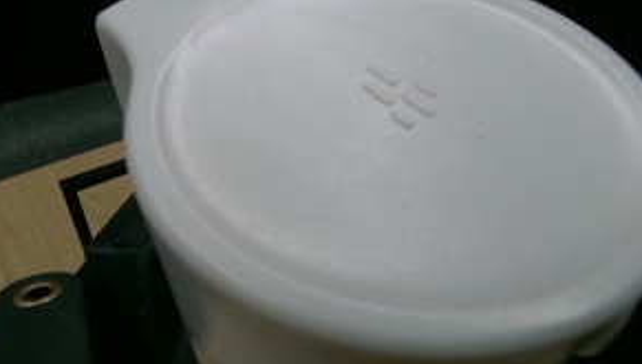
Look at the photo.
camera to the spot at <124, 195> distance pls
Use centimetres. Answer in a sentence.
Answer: The distance from the camera to the spot at <124, 195> comes out to 54.2 cm.
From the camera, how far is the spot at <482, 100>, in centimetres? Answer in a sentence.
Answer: The picture puts the spot at <482, 100> at a depth of 7.9 cm.
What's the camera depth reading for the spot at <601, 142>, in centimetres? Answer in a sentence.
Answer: The spot at <601, 142> is at a depth of 7.5 cm.
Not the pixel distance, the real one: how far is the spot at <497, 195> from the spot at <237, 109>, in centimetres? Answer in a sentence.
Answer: Measured in 3D, the distance from the spot at <497, 195> to the spot at <237, 109> is 4.1 cm.
